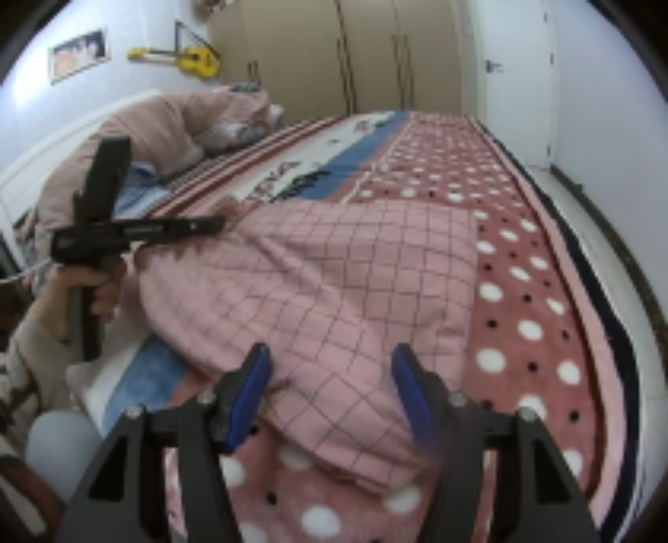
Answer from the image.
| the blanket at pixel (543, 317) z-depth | 13.6 centimetres |
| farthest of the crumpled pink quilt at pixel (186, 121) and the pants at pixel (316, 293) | the crumpled pink quilt |
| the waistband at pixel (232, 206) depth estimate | 25.4 centimetres |
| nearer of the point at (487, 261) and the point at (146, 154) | the point at (487, 261) |
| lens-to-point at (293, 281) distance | 17.0 centimetres |
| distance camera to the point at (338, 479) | 10.0 centimetres |
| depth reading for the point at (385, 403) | 9.8 centimetres |
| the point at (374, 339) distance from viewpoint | 13.2 centimetres |
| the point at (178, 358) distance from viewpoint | 18.1 centimetres |
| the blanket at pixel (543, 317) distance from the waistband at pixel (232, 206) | 30.2 centimetres |
